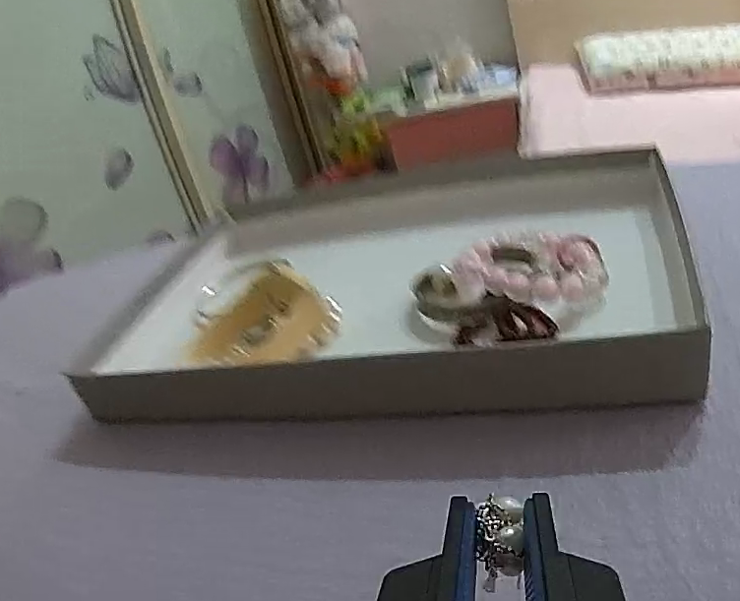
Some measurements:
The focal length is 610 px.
Query: What depth would a depth sensor at the camera report for the point at (662, 368) in centimeters? Just the number.
Result: 19.8
Query: Which of these is closer to the viewer: the point at (591, 192) or the earring located at (501, 534)?
Result: earring located at (501, 534)
Query: Find the distance between the earring located at (501, 534) and the point at (579, 215). I need it in centimeters. Just the number.
Result: 28.0
Query: How much farther off is the point at (21, 305) than the point at (579, 215) in centimeters? Just the number.
Result: 23.7
Query: how far is it the point at (591, 192) to the point at (662, 368)
I need it in centimeters. Just the number.
Result: 19.2
Query: Am I right that the point at (539, 283) is closer to the camera than the point at (654, 504), or not? True or false?
Result: false
Query: please estimate depth for the point at (723, 142)
I need it in centimeters. Just the number.
Result: 113.3
